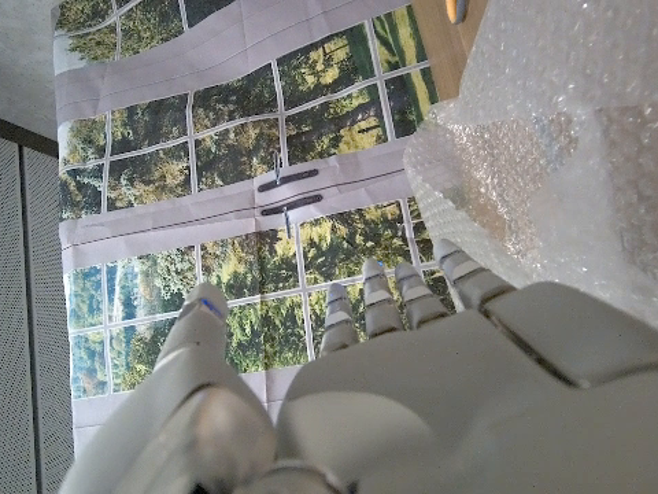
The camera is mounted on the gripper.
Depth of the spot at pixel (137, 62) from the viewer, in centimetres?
72.2
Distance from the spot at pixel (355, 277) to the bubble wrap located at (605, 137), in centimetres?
37.5
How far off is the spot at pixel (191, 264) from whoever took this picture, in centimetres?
57.8
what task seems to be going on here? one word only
packing
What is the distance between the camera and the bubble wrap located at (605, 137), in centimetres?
17.3
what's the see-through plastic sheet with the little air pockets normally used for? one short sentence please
it's used to cushion fragile things during packing or shipping.
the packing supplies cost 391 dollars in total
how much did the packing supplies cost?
391 dollars
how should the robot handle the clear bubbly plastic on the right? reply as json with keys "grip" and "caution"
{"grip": "light pinch on a loose edge", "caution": "don't squeeze hard, or the bubbles may pop"}
